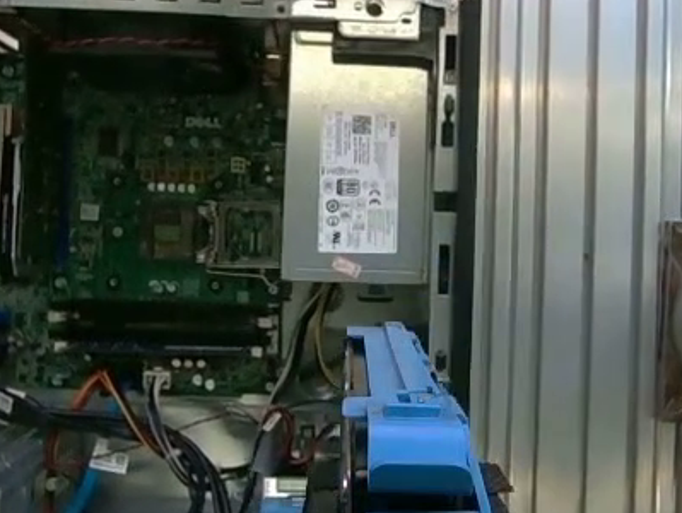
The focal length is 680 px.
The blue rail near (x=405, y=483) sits 123 millimetres from the camera.
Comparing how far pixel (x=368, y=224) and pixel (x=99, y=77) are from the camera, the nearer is pixel (x=368, y=224).
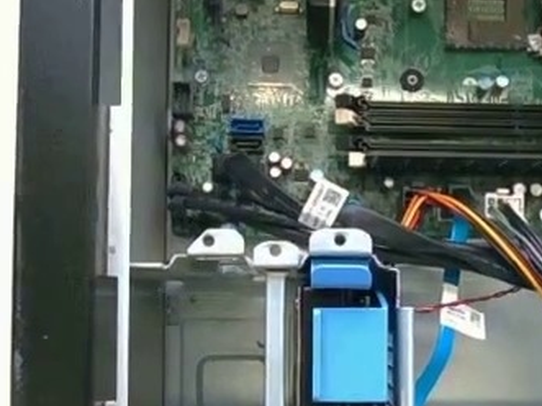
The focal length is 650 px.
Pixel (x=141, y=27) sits 273 millimetres from the camera.
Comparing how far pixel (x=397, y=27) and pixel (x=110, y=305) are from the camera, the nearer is pixel (x=110, y=305).
